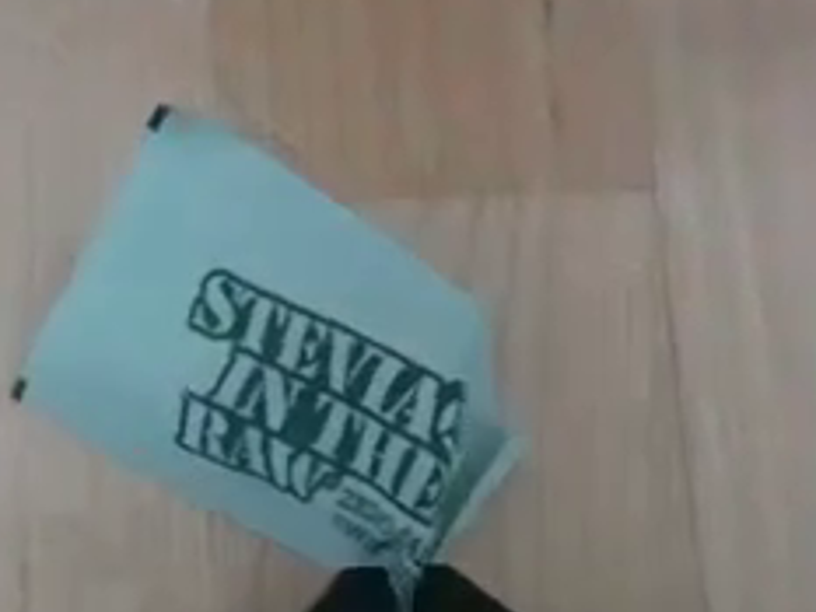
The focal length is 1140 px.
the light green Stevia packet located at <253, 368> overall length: 4.5 centimetres
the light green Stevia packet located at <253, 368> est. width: 3.2 centimetres
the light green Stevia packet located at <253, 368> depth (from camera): 10.7 centimetres
